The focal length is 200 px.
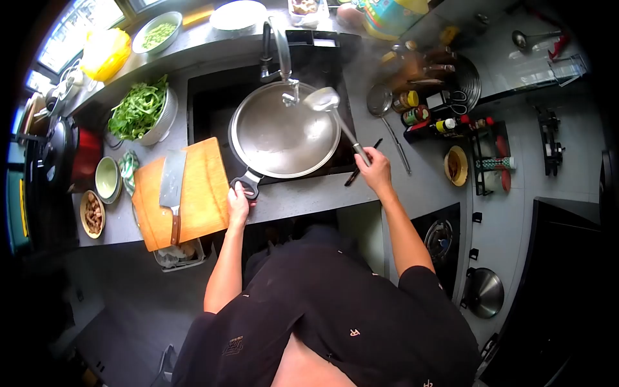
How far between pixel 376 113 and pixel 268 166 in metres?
0.452

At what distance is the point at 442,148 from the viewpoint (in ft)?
2.646

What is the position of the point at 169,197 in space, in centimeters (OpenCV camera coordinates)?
(-48.0, 0.6, 54.6)

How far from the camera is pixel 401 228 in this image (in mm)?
428

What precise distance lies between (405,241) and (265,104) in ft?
2.025

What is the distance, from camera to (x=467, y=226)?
89.7 centimetres

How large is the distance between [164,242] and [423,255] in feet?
2.598

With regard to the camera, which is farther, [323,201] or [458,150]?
[458,150]

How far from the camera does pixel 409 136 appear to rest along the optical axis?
0.756m

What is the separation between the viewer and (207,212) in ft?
1.926

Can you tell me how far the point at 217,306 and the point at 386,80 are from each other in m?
0.889

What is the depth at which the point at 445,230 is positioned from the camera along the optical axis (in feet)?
2.602

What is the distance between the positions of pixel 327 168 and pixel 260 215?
275 mm

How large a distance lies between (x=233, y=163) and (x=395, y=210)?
677 mm

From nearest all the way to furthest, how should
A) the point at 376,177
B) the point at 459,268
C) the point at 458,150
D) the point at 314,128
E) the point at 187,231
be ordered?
the point at 376,177
the point at 187,231
the point at 314,128
the point at 458,150
the point at 459,268

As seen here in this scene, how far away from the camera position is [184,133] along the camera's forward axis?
56.3 centimetres

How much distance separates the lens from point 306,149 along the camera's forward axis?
0.707 m

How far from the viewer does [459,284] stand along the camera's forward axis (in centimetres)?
92.9

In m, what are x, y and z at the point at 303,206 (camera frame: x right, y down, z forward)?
(-0.026, 0.036, 0.671)

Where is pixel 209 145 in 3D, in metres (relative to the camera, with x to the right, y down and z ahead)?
(-0.332, -0.164, 0.576)

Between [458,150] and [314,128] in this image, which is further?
[458,150]

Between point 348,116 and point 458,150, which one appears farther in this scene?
point 458,150

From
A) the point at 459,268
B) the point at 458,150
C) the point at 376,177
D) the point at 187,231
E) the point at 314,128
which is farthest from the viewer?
the point at 459,268
